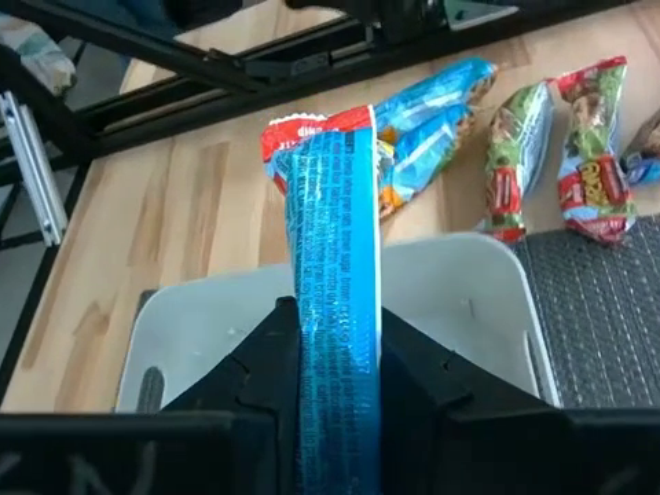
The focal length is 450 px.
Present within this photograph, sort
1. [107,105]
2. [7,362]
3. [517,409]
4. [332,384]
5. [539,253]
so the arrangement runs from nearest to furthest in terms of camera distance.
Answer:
[517,409] → [332,384] → [539,253] → [7,362] → [107,105]

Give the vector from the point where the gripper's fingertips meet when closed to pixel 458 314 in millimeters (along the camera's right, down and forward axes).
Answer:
(69, 19, 144)

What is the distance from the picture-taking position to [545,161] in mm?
295

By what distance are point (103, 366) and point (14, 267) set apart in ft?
6.335

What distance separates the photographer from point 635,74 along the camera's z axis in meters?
0.305

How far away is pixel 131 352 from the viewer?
0.758 feet

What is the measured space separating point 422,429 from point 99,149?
1.660ft

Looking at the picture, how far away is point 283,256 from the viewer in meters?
0.330

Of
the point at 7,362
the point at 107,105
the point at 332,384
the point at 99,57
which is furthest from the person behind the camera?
the point at 99,57

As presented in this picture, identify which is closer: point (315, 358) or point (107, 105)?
point (315, 358)

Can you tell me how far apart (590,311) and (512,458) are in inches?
9.02

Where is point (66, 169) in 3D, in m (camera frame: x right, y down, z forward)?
(-0.303, -0.090, 0.491)

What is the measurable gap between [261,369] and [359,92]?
354 mm

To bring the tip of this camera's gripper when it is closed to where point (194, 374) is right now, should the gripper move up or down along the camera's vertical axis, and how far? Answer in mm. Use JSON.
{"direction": "down", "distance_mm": 60}

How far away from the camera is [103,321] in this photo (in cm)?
36.0

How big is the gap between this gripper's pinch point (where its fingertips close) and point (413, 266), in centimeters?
11.5

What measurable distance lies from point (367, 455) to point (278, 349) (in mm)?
26

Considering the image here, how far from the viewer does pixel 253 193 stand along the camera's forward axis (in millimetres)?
372

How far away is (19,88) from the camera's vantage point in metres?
0.402

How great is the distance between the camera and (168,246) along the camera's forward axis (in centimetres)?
37.7

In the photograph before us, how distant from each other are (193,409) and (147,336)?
204mm

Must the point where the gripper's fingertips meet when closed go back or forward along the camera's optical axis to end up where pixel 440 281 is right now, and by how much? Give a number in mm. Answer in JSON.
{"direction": "forward", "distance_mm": 119}

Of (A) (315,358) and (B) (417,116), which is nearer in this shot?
(A) (315,358)

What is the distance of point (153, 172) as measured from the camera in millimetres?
435

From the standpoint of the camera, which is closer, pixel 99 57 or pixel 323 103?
pixel 323 103

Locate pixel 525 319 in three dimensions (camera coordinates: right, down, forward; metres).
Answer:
(0.076, 0.028, 0.182)

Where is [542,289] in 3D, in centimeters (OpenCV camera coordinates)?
(11.7, 2.3, 25.8)
